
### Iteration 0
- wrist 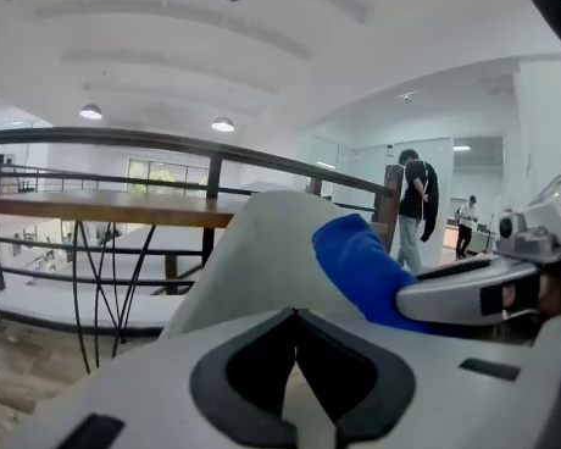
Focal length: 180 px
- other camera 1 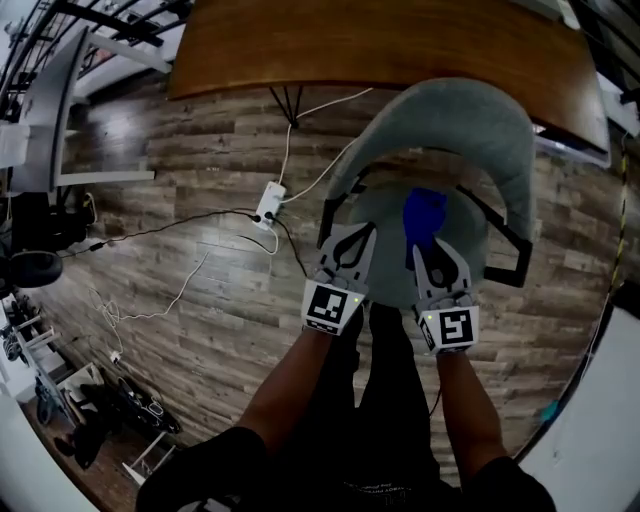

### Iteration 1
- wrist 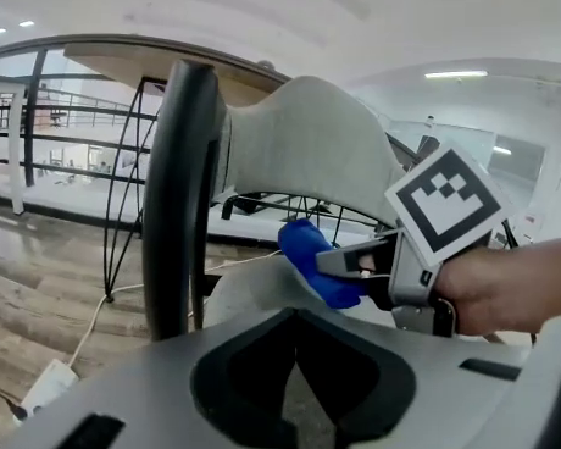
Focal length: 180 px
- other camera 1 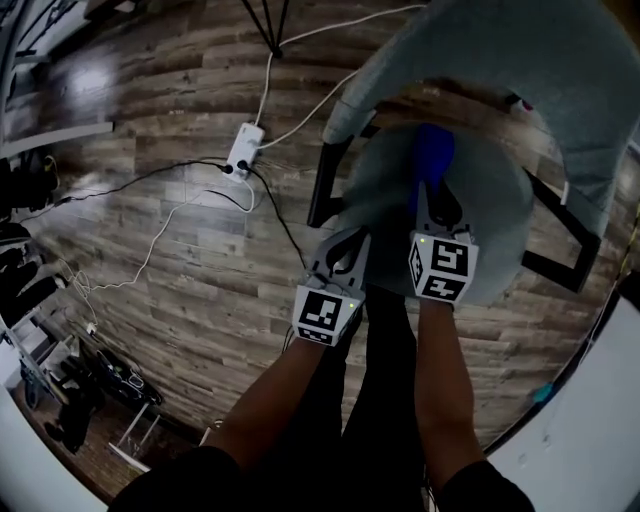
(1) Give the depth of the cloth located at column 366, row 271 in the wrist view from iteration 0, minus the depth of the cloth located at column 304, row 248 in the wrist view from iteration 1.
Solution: -4.2 in
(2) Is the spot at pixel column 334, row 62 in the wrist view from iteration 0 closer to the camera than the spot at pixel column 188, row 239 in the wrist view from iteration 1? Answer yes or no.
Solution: no
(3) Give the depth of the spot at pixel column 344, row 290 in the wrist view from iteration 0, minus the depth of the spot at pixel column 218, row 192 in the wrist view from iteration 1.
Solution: -3.0 in
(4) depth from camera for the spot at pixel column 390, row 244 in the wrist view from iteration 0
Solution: roughly 67.7 in
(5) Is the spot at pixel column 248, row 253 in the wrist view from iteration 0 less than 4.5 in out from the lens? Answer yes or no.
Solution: no
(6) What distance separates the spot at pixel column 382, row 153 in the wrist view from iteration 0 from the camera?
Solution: roughly 141.6 in
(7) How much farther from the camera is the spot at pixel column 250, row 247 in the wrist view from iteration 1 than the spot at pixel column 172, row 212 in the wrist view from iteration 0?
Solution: 33.9 in
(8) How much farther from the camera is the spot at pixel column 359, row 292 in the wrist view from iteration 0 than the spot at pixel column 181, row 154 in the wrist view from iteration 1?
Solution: 2.4 in
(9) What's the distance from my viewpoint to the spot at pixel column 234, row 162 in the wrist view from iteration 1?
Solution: roughly 8.6 in
